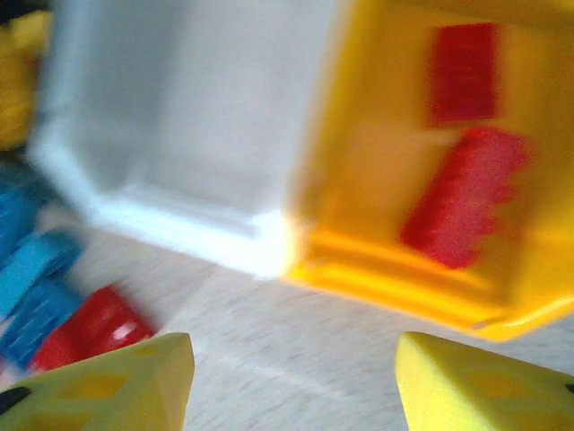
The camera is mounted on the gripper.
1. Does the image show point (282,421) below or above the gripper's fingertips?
Below.
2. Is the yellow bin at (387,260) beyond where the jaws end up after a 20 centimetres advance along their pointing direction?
No.
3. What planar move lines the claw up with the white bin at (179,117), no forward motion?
7.4 centimetres left; 3.0 centimetres up.
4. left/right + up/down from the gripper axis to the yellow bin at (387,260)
5.3 centimetres right; 3.4 centimetres down.
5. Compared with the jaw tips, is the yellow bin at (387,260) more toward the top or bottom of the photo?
Top.
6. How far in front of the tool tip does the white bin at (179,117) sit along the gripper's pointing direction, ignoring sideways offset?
16.8 centimetres.
